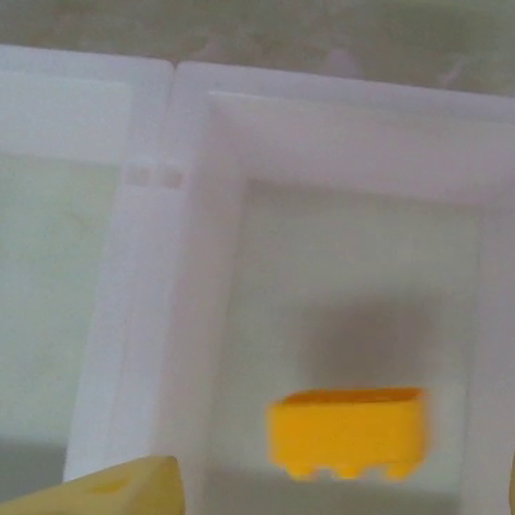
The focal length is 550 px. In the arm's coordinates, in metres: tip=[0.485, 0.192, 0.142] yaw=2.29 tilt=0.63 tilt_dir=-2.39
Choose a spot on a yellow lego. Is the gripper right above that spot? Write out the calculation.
Yellow lego: at (348, 432)
Where the gripper would land: (349, 428)
Gap right in the image ≈ 0.000 m
Gap up in the image ≈ -0.001 m
Image right, in the arm's axes = (cos(yaw), sin(yaw)) = (cos(2.29), sin(2.29)) = (-0.659, 0.752)
Image up, in the arm's axes = (-sin(yaw), cos(yaw)) = (-0.752, -0.659)
Move = gap right × image right + gap up × image up = 0.000 × (-0.659, 0.752) + (-0.001) × (-0.752, -0.659) = (0.001, 0.001) m
Goal = tip + move = (0.485, 0.192) + (0.001, 0.001) = (0.486, 0.193) m
Length of the move = √(0.001² + 0.001²) = 0.001 m
Lined up (within 0.02 m)? 0.001 < 0.02, so yes
